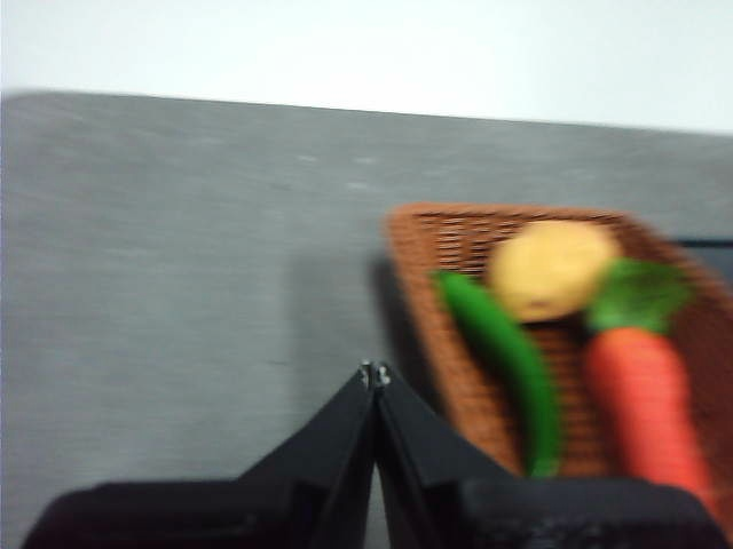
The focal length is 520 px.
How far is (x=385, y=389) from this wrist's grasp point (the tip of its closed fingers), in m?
0.020

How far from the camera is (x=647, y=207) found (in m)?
0.580

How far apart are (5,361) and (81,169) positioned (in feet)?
0.846

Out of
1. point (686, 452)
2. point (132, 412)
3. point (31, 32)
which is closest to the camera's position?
point (686, 452)

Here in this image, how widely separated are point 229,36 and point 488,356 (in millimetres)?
585

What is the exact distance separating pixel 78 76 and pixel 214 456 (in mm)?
620

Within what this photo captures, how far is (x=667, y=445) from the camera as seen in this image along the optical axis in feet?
0.773

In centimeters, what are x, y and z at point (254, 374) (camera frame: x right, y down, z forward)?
(-6.8, 5.6, 29.4)

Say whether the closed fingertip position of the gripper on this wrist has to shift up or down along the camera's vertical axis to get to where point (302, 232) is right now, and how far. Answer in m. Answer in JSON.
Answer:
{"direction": "up", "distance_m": 0.063}

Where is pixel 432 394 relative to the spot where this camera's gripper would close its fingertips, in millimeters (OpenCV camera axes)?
(33, 41, 164)

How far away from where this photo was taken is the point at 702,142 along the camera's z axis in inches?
32.93

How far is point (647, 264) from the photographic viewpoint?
290mm

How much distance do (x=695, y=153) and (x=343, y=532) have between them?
0.871m

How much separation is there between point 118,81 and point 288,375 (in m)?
0.569

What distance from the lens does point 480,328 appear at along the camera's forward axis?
0.292 metres

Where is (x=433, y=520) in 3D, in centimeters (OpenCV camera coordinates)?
(0.7, 3.2, 6.7)

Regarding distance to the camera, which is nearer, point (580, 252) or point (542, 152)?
point (580, 252)

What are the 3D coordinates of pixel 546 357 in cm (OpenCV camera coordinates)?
(10.4, 5.0, 31.7)

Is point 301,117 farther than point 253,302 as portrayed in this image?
Yes

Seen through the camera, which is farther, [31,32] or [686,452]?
[31,32]

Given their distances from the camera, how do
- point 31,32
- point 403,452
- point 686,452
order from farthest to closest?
1. point 31,32
2. point 686,452
3. point 403,452

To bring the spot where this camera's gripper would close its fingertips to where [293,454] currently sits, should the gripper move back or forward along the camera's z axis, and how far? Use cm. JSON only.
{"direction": "back", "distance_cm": 4.7}

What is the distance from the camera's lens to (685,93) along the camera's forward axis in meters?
0.854

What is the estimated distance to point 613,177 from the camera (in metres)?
0.645

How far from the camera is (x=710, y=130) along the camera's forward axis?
90.2 centimetres

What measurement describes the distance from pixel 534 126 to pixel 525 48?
11.2cm

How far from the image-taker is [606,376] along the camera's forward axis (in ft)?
0.904
